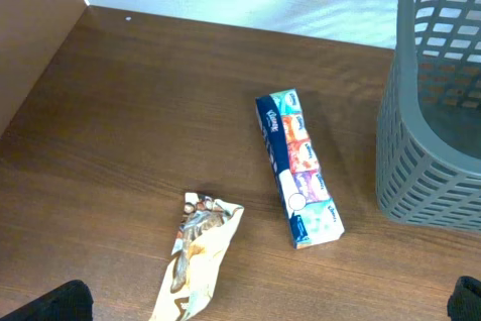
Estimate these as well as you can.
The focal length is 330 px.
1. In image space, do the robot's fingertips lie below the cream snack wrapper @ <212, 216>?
yes
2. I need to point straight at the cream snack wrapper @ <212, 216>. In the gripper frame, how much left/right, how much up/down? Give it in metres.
0.109 to the left, 0.183 down
